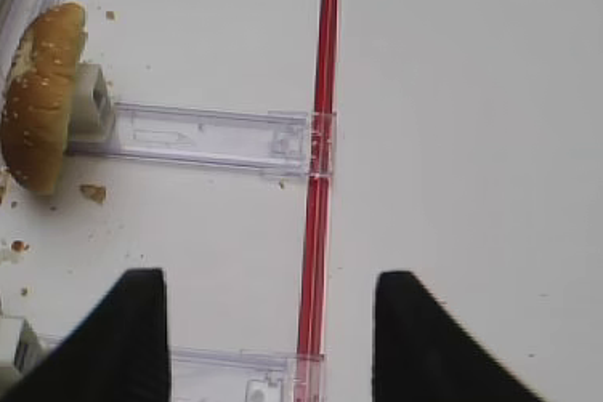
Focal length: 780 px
Operator: How wide must the gripper open to fit around the torn bun at column 40, row 79 (inches)? Leave out the unit.
Robot: 1.1
Operator: Give an estimate of the overall length of the torn bun at column 40, row 79. I need it in inches. Leave out the unit.
Robot: 3.2
